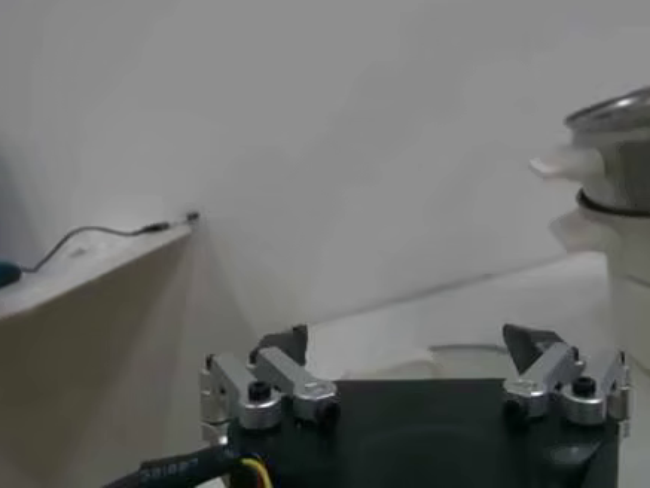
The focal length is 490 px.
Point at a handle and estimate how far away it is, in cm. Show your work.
Position in the image: (573, 164)
Edge pixels: (531, 161), (603, 165)
Span in pixels = √((603 − 531)² + (165 − 161)²) = 72 px
Real span ≈ 5.9 cm
Depth = focal length × real span / span in pixels = 490 × 5.9 / 72 = 40.2 cm
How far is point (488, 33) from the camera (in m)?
0.673
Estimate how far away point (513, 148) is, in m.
0.700
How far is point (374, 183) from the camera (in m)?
0.726
